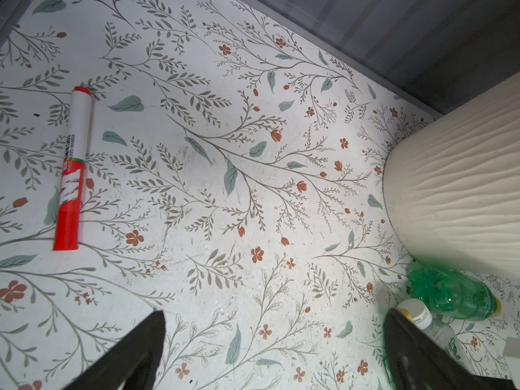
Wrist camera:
Prompt: Suppose the picture is mirrored top-to-bottom. Is the red-and-white marker @ (66, 235) then to the left or right of the green bottle @ (455, 295)?
Response: Left

Prompt: Measuring how far the green bottle @ (455, 295) is from the red-and-white marker @ (66, 235), with the tape's end hooked on the red-and-white marker @ (66, 235), which way does the tape run across the photo: right or left?
Response: Right

